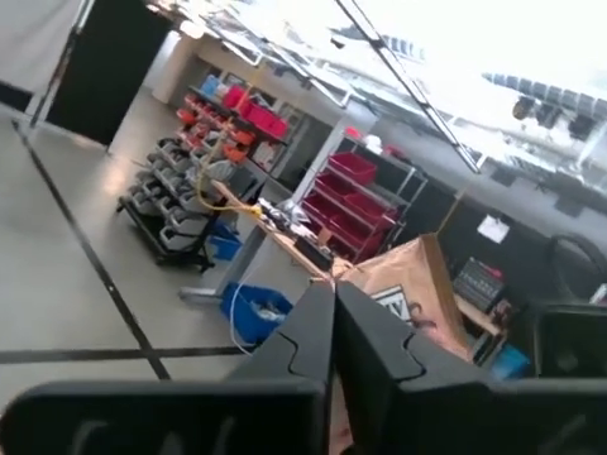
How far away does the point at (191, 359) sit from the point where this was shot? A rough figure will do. 8 feet.
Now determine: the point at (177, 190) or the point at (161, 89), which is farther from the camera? The point at (161, 89).
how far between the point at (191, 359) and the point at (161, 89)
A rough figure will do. 14 feet.
